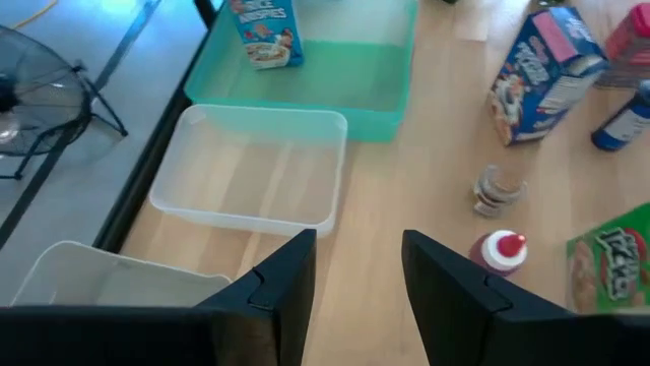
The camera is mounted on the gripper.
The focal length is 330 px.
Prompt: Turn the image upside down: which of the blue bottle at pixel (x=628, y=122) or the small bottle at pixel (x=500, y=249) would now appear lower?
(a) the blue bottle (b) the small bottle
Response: (a) the blue bottle

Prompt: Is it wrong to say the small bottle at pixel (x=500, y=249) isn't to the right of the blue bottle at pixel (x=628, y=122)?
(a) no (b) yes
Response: (a) no

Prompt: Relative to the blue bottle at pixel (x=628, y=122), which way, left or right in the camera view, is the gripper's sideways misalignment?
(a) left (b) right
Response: (a) left

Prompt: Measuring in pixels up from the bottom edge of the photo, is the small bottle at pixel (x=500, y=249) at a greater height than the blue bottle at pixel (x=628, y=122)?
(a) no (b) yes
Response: (a) no

